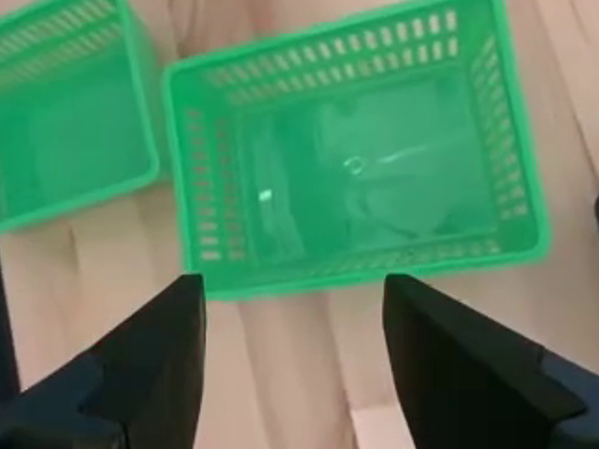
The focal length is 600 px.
Question: Looking at this photo, what's the depth of the point at x=152, y=290 in cm? A rough figure will do.
Answer: I'd estimate 33cm.

Question: How far does the camera sit from the point at x=297, y=97 in cm? A rough figure will do.
Answer: The camera is 32cm from the point at x=297, y=97.

Question: Depth order question: does the point at x=522, y=238 come after the point at x=277, y=401 going away from the camera? Answer yes or no.
Answer: No

Question: Let me know the depth of the point at x=442, y=281. Answer in cm. A rough figure will do.
Answer: Its depth is about 30cm.

Question: Depth reading at the point at x=173, y=17 in cm? A rough figure will do.
Answer: About 34cm from the camera.

Question: I'm checking: the point at x=288, y=307 further than 10cm from the camera? Answer yes or no.
Answer: Yes

